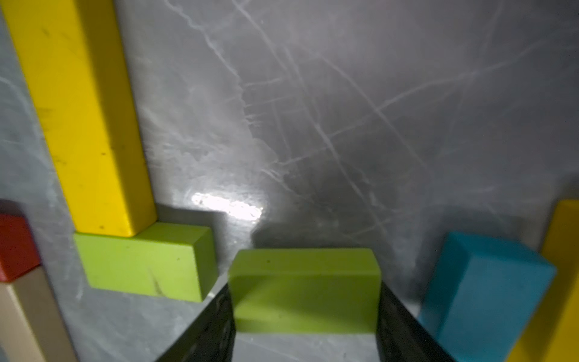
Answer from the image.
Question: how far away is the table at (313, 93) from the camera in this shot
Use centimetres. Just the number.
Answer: 7.7

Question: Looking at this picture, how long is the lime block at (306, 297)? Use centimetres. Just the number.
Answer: 6.0

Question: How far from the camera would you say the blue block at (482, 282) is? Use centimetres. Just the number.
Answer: 7.5

